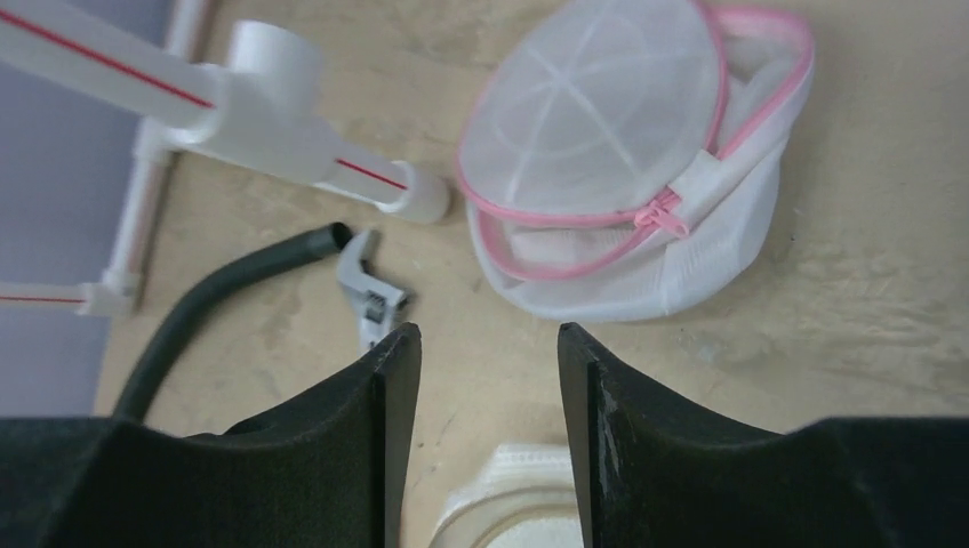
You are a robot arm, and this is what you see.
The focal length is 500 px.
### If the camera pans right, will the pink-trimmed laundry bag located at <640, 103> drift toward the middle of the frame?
yes

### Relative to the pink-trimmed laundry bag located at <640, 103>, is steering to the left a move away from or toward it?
away from

